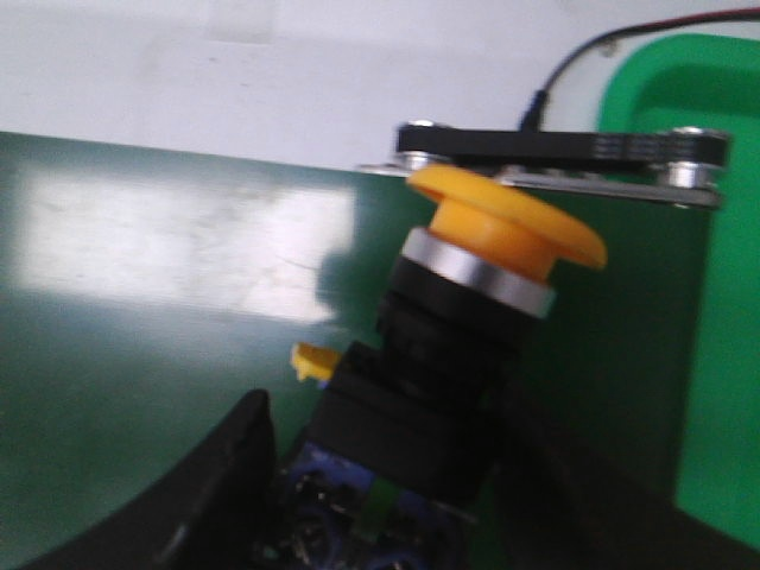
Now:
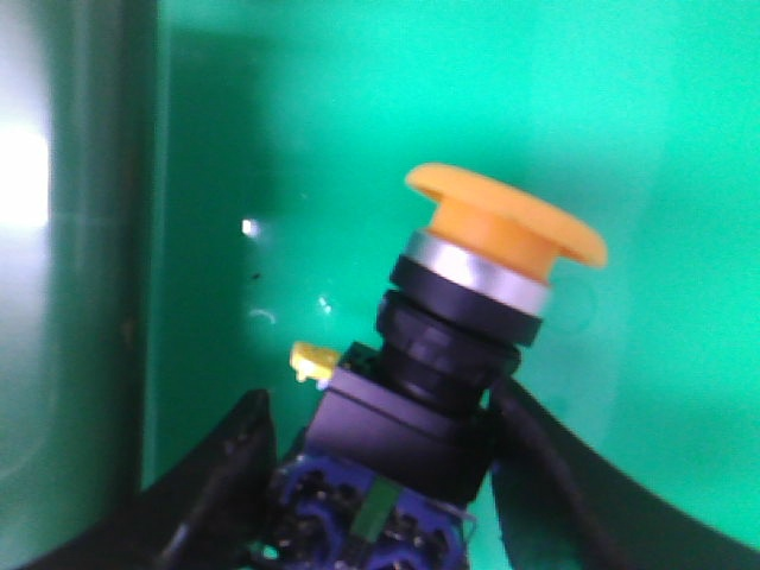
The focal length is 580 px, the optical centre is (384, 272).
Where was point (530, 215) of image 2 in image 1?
moved
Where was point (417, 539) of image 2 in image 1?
moved
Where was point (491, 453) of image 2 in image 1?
on the gripper
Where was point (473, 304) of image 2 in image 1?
moved
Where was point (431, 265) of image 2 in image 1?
moved
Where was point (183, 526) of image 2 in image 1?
on the gripper
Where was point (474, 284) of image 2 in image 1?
moved
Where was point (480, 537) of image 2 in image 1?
on the gripper
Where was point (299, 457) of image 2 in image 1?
on the gripper
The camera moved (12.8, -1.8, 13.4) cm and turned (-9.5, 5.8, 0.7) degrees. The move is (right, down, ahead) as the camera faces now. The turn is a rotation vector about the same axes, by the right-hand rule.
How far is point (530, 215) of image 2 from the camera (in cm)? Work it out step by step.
Match in image 1: it moved, so can't triangulate
Estimated depth ≈ 9.7 cm
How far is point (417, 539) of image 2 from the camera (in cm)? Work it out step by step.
Match in image 1: it moved, so can't triangulate
Estimated depth ≈ 9.0 cm
